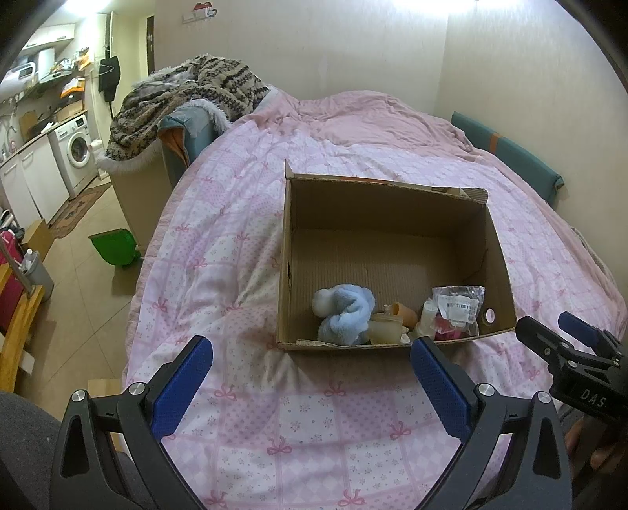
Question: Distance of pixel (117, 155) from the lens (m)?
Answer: I'd say 0.551m.

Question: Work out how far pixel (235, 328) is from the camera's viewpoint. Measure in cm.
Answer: About 27.6cm.

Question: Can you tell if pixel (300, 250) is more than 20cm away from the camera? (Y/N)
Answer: Y

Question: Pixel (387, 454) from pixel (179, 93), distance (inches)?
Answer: I get 34.0in.

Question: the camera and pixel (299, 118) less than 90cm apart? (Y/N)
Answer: N

